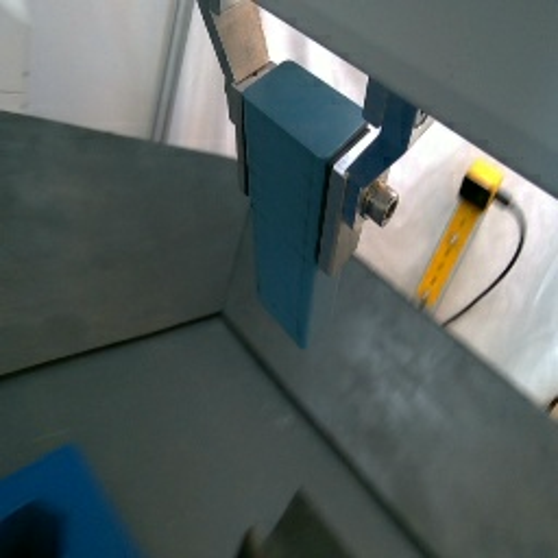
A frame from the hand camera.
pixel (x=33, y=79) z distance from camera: 0.721 m
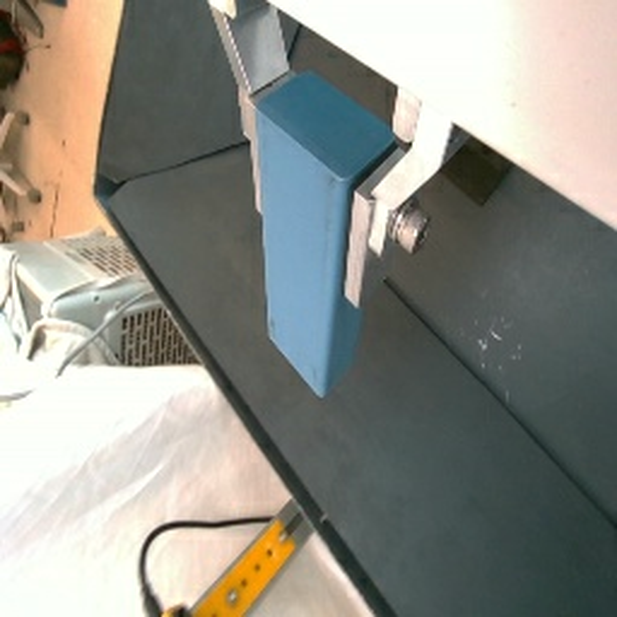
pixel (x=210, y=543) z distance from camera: 0.429 m
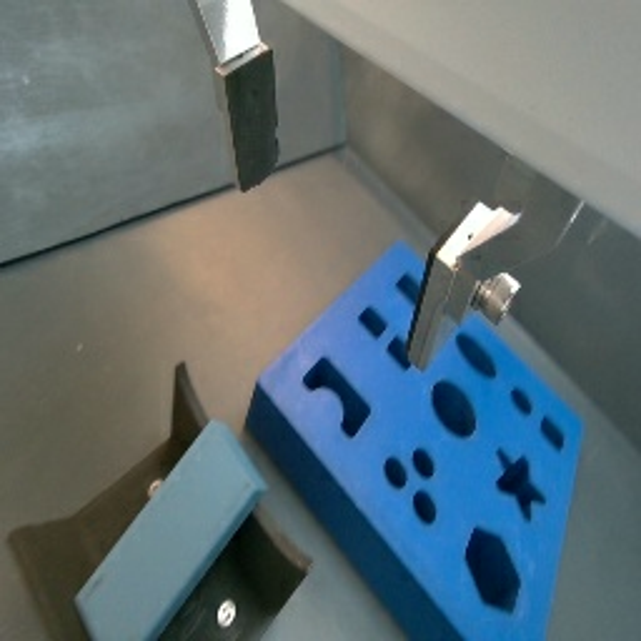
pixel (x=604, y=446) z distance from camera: 0.447 m
